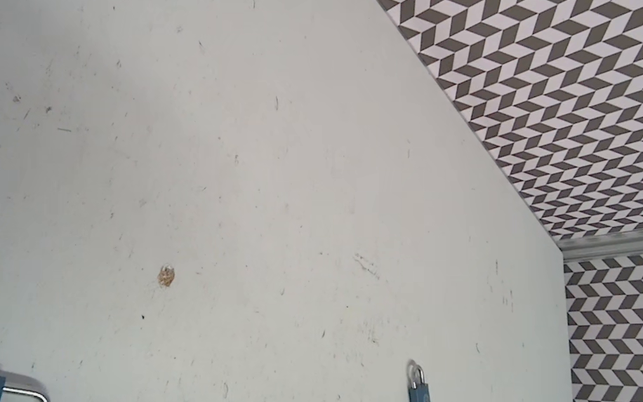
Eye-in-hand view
- between the point at <181, 265> and the point at <540, 252> which is further from camera
Answer in a sentence.
- In terms of distance to the camera, between the point at <181, 265> and the point at <540, 252> the larger belongs to the point at <540, 252>.
- Give the depth of the point at <80, 309> relative to the camera. Answer in a sentence.
- The z-distance from the camera to the point at <80, 309> is 22.2 cm.
- I want to know how far the point at <269, 353> is from the camera. Answer in a sentence.
- The range from the camera to the point at <269, 353> is 31.6 cm.
- How far off is the point at <177, 162> from whoever took this picture? Answer in a sentence.
- Along the camera's viewing axis, the point at <177, 162> is 28.6 cm out.
- Depth reading at the point at <376, 156>? Tell me briefly.
- The depth of the point at <376, 156> is 47.6 cm.
- Depth estimate for the point at <140, 19>, please. Answer in a sentence.
- From where the picture was taken, the point at <140, 19> is about 28.3 cm away.
